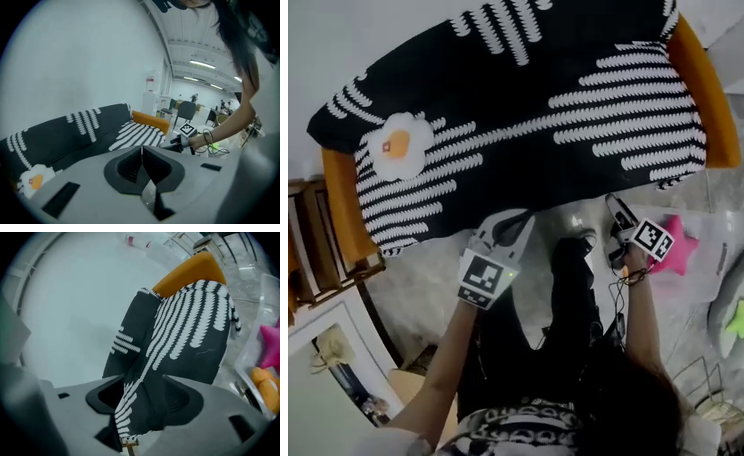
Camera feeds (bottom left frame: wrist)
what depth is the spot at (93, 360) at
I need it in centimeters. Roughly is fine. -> 75 centimeters, roughly.
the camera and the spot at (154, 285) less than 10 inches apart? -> No
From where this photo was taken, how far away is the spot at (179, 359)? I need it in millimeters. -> Roughly 276 millimeters from the viewpoint.
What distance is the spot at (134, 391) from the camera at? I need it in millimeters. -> The camera is 497 millimeters from the spot at (134, 391).
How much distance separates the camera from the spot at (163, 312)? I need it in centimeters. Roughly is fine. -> I'd say 51 centimeters.
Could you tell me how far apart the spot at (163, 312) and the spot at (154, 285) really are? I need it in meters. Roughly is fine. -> approx 0.47 meters
